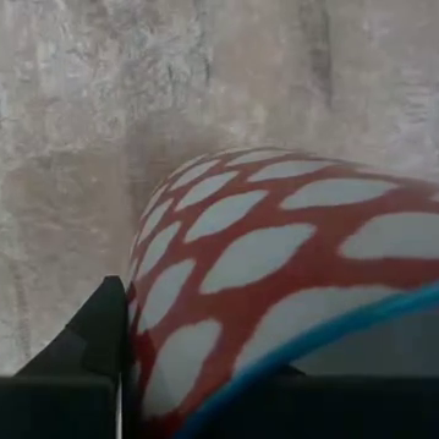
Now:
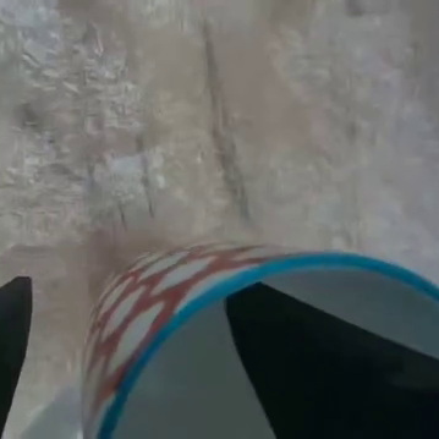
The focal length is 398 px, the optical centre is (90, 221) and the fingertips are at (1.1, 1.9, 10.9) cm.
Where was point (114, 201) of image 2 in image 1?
[156, 92]
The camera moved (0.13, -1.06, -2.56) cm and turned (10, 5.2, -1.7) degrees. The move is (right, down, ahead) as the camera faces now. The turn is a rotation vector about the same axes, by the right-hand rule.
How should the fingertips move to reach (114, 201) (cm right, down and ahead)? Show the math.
Match in image 1: (156, 92)
Lens distortion: small
Without the rotation = (156, 92) rotated by (-10, -5.2, 1.7) degrees = (120, 168)
Parallax in y = 168 - 201 = -33 px
Pixels from centre = 168 - 221 = -53 px
Depth = (focal length * move down - pixels from centre * move ahead) / parallax = (398 * (-1.06) - (-53) * (-2.56)) / (-33) = (-421.88 - 135.68) / (-33) = -557.56 / (-33) = 16.9 cm
Right of the camera = (x - centre x) * depth / focal length = (114 - 90) * 16.9 / 398 = 1.0 cm
Down from the camera = (y - centre y) * depth / focal length = (201 - 221) * 16.9 / 398 = -0.8 cm
From the fingertips = (right, down, depth) - fingertips = (1.0, -0.8, 16.9) - (1.1, 1.9, 10.9) = (-0.1, -2.7, 6.0) cm
Between the fingers? no
